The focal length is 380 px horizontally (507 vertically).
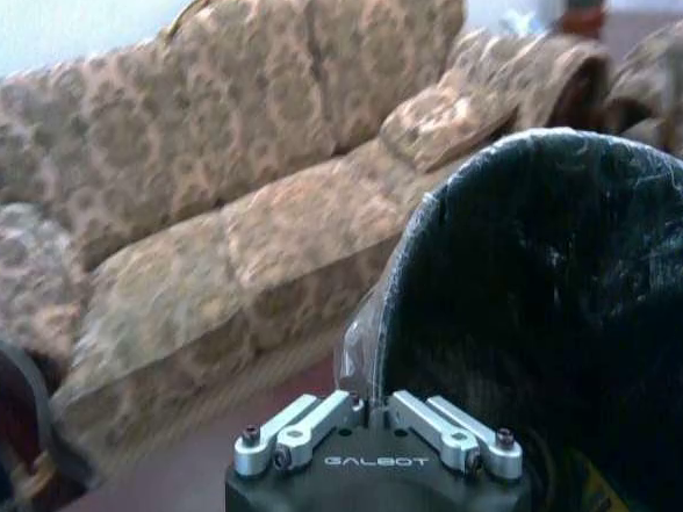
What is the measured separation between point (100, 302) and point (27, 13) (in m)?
0.93

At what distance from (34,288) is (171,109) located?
65.0 centimetres

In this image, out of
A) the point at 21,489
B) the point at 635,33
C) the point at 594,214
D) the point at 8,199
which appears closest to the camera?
the point at 594,214

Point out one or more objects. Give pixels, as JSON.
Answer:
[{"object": "green-yellow scrap", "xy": [604, 504]}]

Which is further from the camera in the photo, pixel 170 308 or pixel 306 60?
pixel 306 60

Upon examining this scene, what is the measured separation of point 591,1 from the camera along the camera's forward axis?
2.10 meters

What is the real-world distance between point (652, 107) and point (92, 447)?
1.90m

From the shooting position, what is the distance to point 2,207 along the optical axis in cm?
131.6

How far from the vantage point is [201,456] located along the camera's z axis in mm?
690

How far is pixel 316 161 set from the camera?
1653mm

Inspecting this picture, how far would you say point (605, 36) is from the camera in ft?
6.42

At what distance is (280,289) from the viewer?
3.693 feet

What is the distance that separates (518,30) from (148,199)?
1882 mm

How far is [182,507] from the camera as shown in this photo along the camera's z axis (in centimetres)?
63.0

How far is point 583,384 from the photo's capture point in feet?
0.98

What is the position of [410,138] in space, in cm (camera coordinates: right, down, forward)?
(27.1, -34.5, 147.4)

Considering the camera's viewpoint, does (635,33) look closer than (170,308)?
No

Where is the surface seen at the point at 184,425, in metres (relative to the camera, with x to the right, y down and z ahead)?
(-0.478, 0.387, 1.144)
